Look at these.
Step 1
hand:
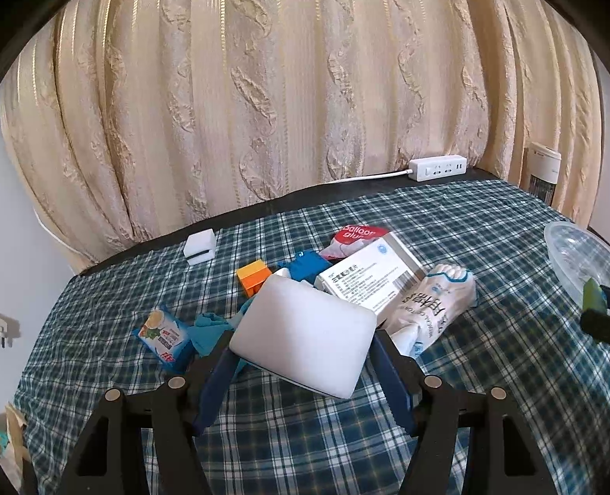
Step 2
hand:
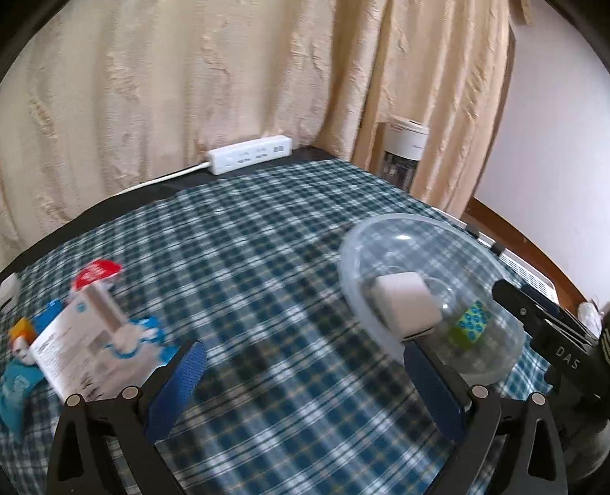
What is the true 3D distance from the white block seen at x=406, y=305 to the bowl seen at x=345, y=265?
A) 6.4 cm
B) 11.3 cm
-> A
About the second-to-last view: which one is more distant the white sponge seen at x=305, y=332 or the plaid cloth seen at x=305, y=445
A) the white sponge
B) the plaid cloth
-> B
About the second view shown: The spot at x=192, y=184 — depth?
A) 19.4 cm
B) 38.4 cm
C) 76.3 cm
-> B
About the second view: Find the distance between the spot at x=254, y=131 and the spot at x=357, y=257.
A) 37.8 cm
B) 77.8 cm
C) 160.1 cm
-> A
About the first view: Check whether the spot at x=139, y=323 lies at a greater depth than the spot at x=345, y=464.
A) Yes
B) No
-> A
